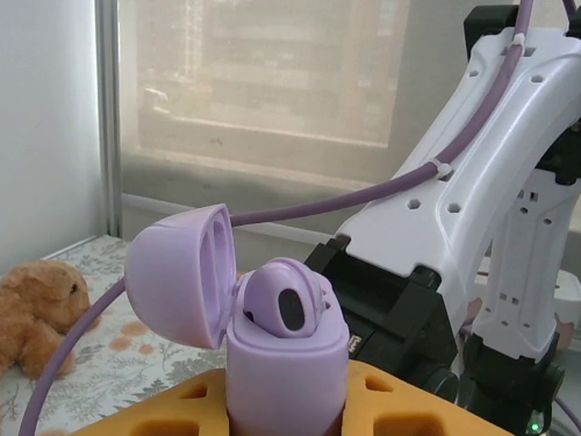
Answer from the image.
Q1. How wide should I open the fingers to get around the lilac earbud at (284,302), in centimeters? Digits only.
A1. 1.3

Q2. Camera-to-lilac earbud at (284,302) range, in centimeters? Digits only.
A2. 7.0

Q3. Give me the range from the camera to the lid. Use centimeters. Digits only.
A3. 7.1

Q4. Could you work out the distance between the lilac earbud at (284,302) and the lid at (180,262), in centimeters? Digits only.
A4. 1.7

